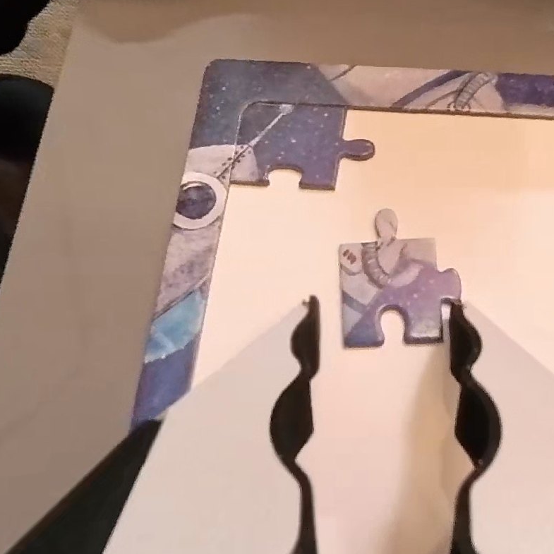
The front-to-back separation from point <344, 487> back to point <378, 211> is 1.1 inches.
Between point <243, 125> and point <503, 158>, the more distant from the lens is point <243, 125>.
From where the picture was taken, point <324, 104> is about 7.3 inches away.
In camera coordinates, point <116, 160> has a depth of 7.7 inches.
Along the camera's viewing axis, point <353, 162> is 6.9 inches out.
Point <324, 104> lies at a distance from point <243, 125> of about 1.0 inches.
